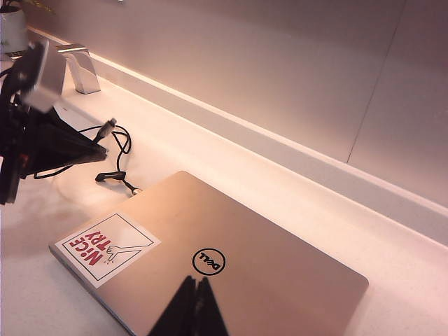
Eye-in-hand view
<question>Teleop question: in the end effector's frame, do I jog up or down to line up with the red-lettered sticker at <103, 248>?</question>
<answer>down</answer>
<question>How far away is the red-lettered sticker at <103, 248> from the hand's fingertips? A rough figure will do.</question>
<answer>33cm</answer>
